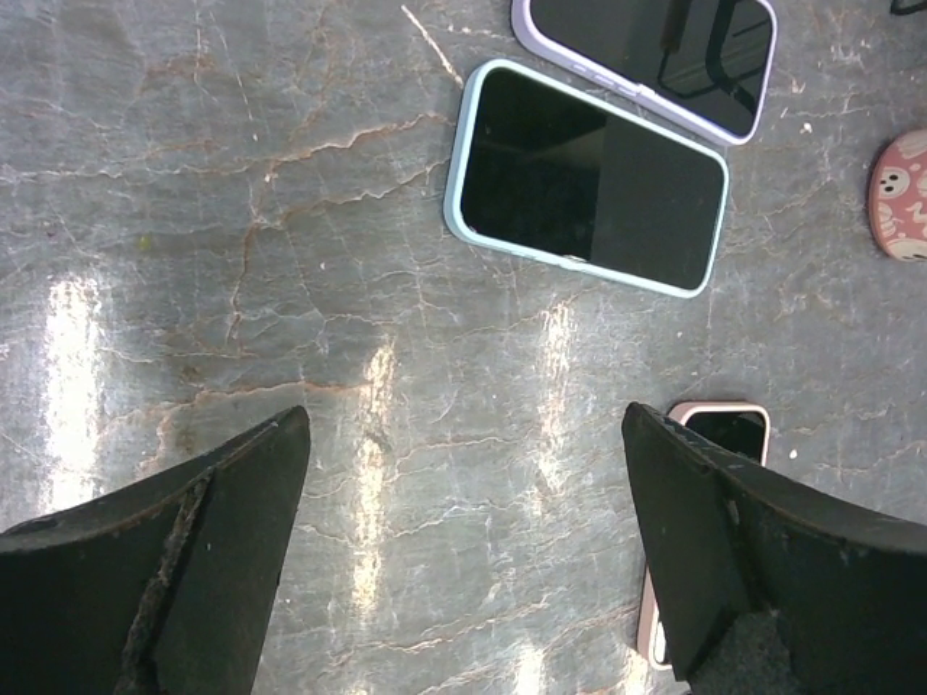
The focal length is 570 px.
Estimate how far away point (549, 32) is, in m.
0.238
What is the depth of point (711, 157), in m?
0.287
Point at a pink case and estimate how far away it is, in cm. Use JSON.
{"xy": [532, 39], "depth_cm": 23.8}
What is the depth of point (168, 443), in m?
0.201
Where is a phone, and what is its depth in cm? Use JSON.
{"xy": [561, 180], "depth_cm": 24.9}
